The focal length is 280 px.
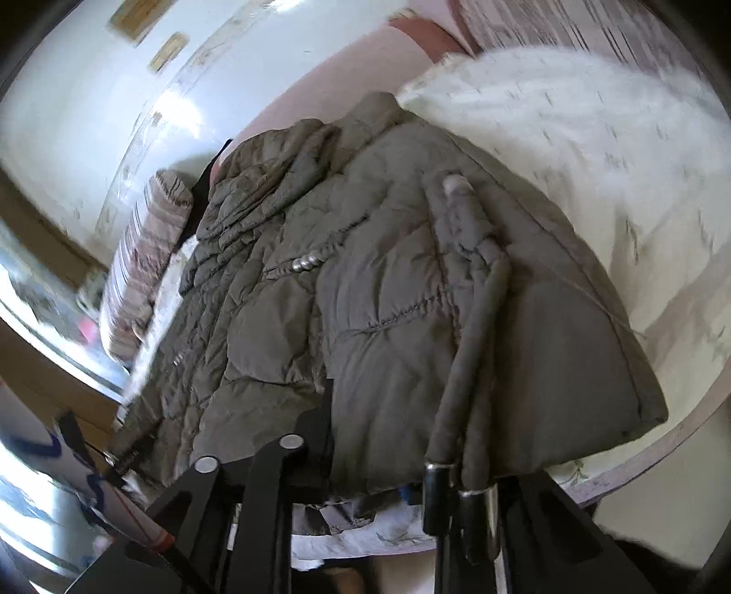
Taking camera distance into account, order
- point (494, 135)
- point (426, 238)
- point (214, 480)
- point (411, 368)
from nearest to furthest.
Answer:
point (214, 480)
point (411, 368)
point (426, 238)
point (494, 135)

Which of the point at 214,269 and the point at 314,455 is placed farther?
the point at 214,269

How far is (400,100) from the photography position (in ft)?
1.36

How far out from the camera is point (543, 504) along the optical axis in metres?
0.05

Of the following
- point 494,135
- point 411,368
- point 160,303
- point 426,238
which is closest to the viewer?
point 411,368

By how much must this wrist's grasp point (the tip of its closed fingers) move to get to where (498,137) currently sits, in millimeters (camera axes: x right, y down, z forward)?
(108, -178, 41)

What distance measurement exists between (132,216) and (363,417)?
3.919ft

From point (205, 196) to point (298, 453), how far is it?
0.97 m

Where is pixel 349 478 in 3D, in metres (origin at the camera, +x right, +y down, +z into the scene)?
(-0.004, 0.048, 0.072)

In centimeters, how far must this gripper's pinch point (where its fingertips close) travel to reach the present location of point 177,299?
75.5

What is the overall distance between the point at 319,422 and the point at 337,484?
0.071 ft

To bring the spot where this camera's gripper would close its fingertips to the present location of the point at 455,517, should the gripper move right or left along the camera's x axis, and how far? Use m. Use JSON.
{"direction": "right", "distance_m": 0.020}

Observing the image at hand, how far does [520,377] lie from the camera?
0.209ft

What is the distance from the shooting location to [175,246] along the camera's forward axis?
2.644 ft

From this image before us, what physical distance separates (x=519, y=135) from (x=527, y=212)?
0.13 metres

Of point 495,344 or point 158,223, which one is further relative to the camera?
point 158,223

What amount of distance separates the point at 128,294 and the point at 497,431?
1.13 m

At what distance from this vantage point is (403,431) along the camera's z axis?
7.2 cm

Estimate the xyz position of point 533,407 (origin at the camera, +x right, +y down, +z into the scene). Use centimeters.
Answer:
(4.3, 2.3, 5.8)

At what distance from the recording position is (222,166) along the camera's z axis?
42.9 cm

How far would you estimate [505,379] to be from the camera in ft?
0.22

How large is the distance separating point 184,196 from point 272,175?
0.66 meters

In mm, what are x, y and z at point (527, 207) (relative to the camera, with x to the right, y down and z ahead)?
(64, -42, 89)

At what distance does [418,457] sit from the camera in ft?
0.22

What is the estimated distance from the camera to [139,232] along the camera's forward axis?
69.4 centimetres

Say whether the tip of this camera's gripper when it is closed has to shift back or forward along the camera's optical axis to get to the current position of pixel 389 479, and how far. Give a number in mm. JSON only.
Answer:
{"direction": "back", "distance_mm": 61}
